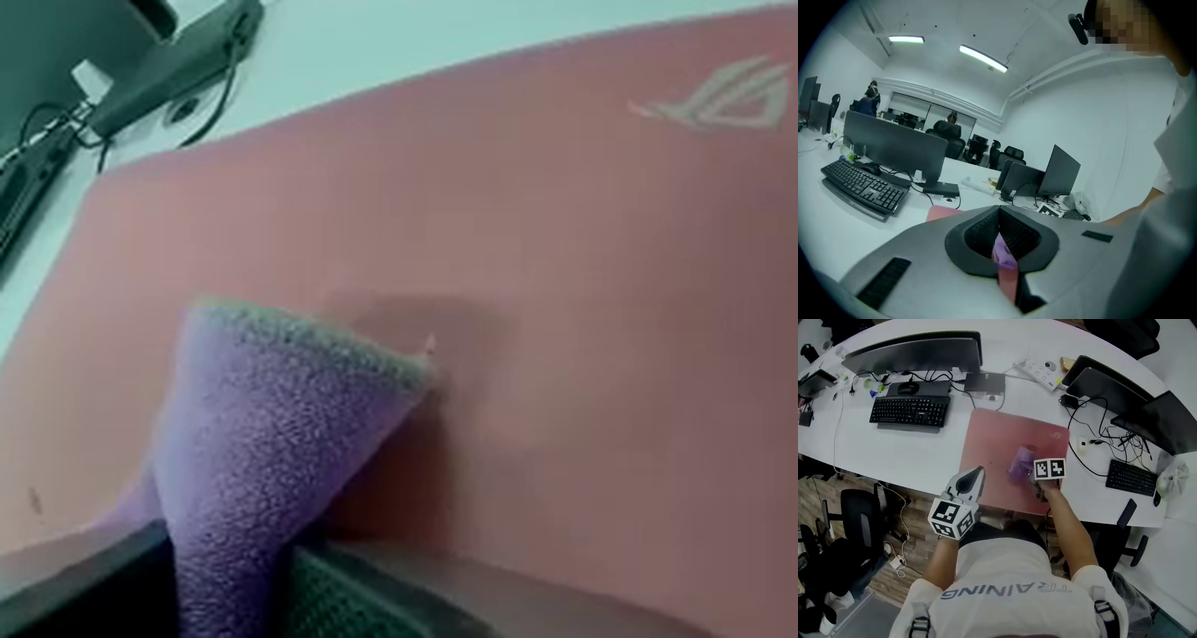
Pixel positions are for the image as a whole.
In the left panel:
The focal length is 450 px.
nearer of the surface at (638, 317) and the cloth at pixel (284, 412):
cloth at pixel (284, 412)
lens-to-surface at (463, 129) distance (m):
0.171
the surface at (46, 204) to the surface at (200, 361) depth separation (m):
0.256
